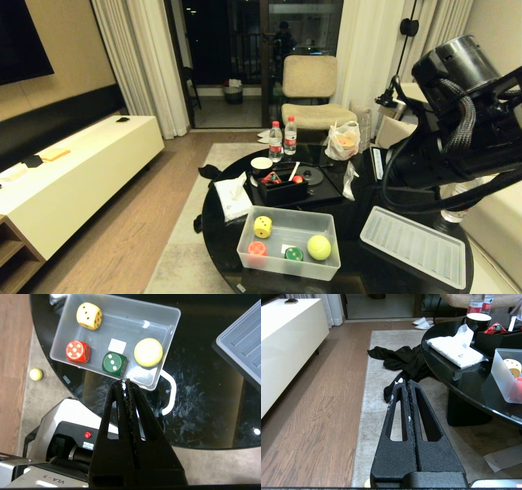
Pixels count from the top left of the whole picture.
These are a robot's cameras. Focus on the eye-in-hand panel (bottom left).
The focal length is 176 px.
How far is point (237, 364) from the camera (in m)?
0.393
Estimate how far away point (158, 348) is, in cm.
37.8
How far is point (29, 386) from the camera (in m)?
1.009
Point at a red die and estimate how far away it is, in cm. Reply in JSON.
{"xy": [77, 351], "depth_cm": 43.1}
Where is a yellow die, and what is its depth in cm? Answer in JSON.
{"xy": [89, 315], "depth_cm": 42.1}
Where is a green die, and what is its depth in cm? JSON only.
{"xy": [114, 363], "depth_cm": 40.9}
